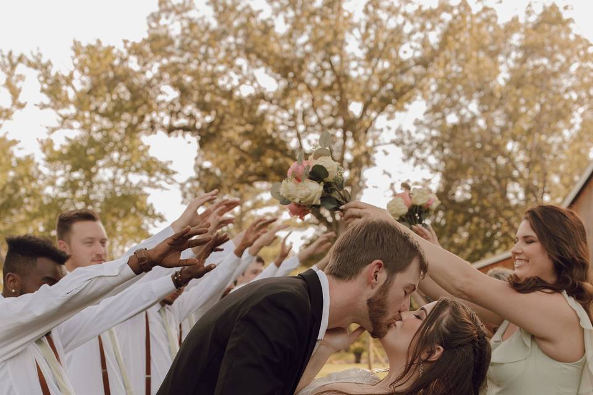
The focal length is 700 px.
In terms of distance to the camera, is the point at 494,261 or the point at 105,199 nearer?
the point at 494,261

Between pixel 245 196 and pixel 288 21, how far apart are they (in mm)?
11096

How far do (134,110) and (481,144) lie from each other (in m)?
12.4

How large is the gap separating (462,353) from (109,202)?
70.2ft

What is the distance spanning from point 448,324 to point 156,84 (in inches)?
899

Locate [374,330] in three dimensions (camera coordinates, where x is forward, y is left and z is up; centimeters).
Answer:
(318, -35, -61)

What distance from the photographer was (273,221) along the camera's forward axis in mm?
5805

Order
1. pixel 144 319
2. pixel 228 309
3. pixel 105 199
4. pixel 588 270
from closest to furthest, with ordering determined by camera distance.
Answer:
pixel 228 309 < pixel 588 270 < pixel 144 319 < pixel 105 199

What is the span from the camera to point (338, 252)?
3049 mm

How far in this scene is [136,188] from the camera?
24.5m

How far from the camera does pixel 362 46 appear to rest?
80.0 feet

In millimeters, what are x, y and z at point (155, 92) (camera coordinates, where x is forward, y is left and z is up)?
(24922, 5054, 3771)

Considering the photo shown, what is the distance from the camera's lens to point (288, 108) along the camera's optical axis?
80.7 feet

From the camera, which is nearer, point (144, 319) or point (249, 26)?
point (144, 319)

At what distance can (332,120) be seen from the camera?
2478 cm

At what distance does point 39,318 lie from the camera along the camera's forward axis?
3.50 metres

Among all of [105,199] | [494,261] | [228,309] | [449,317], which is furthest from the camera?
[105,199]

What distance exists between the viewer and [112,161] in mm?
24188

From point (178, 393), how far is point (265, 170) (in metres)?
22.2

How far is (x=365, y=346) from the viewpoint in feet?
92.3

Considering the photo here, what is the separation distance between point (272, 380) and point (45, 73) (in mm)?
25417

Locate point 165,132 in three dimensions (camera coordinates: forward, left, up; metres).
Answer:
(25.12, 4.74, 2.35)
